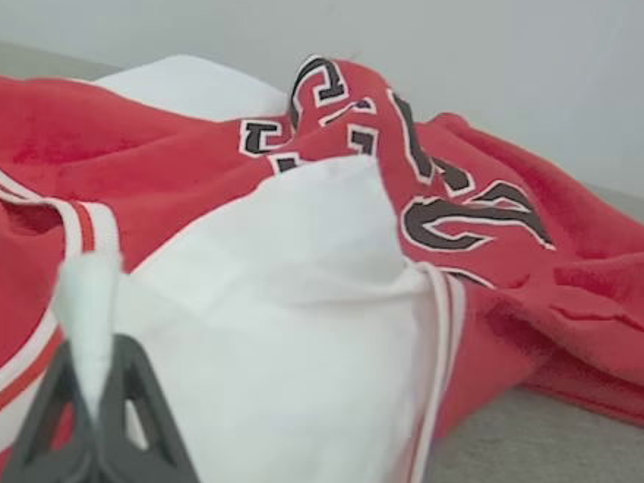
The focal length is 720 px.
As seen in the photo, which lies farther from the camera: the point at column 504, row 447 or the point at column 635, row 261?
(A) the point at column 504, row 447
(B) the point at column 635, row 261
(B)
As seen in the photo, which lies farther from the camera: the point at column 529, row 340 or the point at column 265, row 49?
(A) the point at column 529, row 340
(B) the point at column 265, row 49
(B)
As seen in the photo, which lies farther from the camera: the point at column 637, row 390 or the point at column 489, row 41?
(A) the point at column 489, row 41
(B) the point at column 637, row 390
(A)
